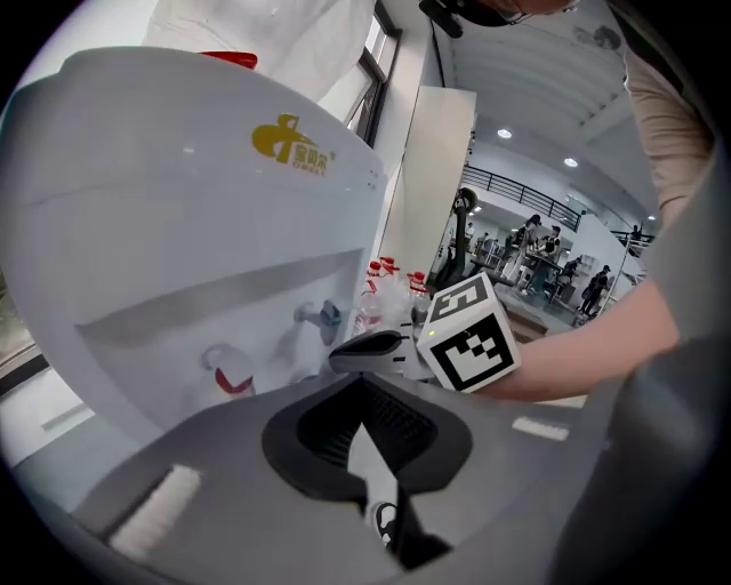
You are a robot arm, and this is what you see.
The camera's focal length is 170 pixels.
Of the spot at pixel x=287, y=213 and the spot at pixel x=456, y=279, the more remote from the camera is the spot at pixel x=456, y=279.
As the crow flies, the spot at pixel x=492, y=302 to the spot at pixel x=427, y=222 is 1.145 meters.
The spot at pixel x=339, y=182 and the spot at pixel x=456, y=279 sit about 1.252 meters from each other.
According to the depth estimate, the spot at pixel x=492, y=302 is 0.095 meters from the camera.
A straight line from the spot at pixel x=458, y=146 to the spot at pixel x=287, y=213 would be 1.304 meters long.
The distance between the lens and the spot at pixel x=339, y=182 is 0.121 meters.
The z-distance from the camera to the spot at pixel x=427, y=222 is 1.076 meters.
